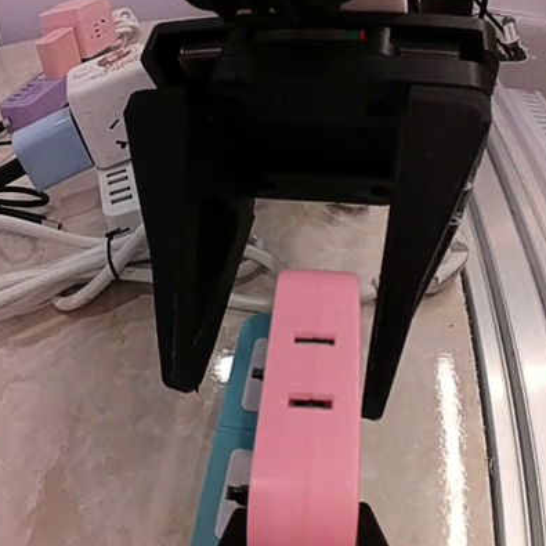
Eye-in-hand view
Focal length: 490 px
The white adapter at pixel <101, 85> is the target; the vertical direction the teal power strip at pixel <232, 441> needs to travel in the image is up.
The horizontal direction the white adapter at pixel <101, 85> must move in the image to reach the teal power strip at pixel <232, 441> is right.
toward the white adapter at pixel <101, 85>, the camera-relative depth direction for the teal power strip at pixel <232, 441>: farther
